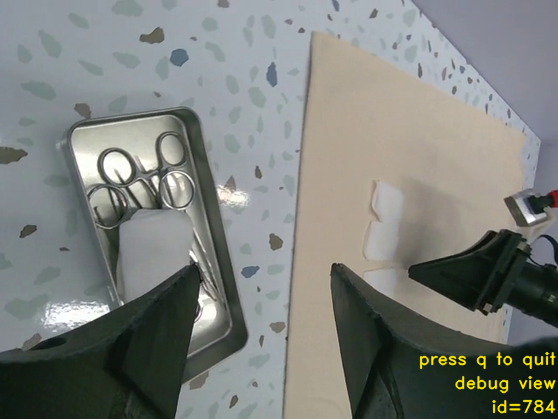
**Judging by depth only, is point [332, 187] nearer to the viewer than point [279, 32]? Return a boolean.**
false

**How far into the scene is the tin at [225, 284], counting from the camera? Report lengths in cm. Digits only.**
29.7

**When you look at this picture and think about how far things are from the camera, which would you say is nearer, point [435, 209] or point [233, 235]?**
point [233, 235]

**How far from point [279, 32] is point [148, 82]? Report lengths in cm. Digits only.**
13.6

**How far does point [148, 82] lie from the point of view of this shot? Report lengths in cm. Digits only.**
24.8

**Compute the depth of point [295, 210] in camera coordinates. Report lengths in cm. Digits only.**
34.7

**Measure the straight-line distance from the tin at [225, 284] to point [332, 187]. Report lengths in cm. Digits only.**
15.8

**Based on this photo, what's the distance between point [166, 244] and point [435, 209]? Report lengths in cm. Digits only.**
42.0

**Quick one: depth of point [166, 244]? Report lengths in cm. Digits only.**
24.2

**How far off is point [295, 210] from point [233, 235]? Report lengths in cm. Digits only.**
7.4

